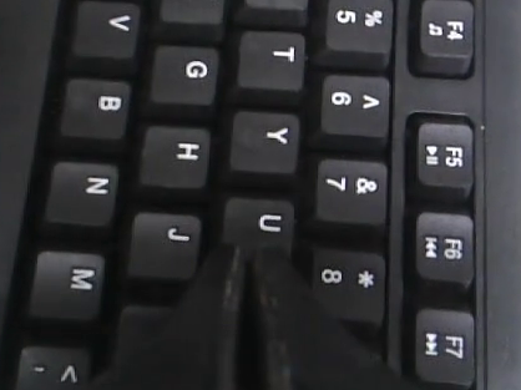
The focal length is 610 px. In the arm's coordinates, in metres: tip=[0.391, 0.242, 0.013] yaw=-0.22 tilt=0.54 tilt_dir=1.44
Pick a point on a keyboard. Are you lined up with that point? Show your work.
Keyboard: pixel (167, 67)
Going straight down, the gripper lands at: (247, 320)
Gap right in the picture ≈ -0.019 m
Gap up in the picture ≈ 0.054 m
Picture right, in the arm's axes = (cos(yaw), sin(yaw)) = (cos(-0.22), sin(-0.22)) = (0.976, -0.218)
Picture up, in the arm's axes = (-sin(yaw), cos(yaw)) = (0.218, 0.976)
Move = gap right × picture right + gap up × picture up = -0.019 × (0.976, -0.218) + 0.054 × (0.218, 0.976) = (-0.007, 0.057) m
Goal = tip + move = (0.391, 0.242) + (-0.007, 0.057) = (0.384, 0.299) m
Distance to move = √((-0.007)² + 0.057²) = 0.057 m
Lined up (within 0.02 m)? 0.057 ≥ 0.02, so no
